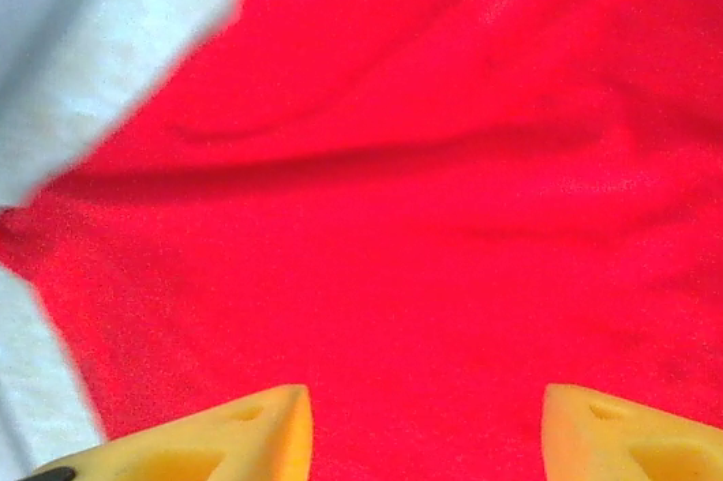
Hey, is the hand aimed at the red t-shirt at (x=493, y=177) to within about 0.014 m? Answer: no
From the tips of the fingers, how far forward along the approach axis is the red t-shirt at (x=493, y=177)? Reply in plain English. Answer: The red t-shirt at (x=493, y=177) is 0.145 m ahead.
